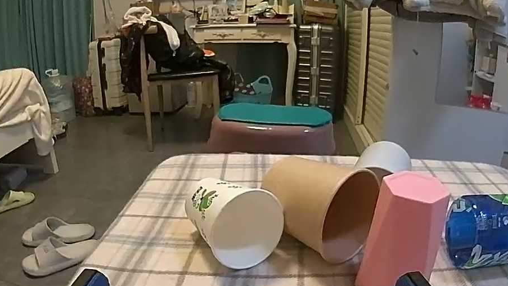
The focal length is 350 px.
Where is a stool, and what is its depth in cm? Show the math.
Location: (243, 126)
Endpoints: (211, 127), (332, 130)
Size in pixels = √((332 - 211)² + (130 - 127)²) = 121 px
True size ≈ 31.5 cm
Distance = focal length · true size / size in pixels = 350 · 31.5 / 121 = 91.1 cm
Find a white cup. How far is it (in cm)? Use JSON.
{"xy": [240, 220], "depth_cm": 29.0}
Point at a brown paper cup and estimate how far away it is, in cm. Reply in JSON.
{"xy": [327, 202], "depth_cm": 26.6}
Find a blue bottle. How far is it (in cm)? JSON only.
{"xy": [499, 227], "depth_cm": 24.8}
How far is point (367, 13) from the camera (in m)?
1.800
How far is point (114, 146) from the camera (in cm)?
207.7
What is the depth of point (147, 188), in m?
0.438
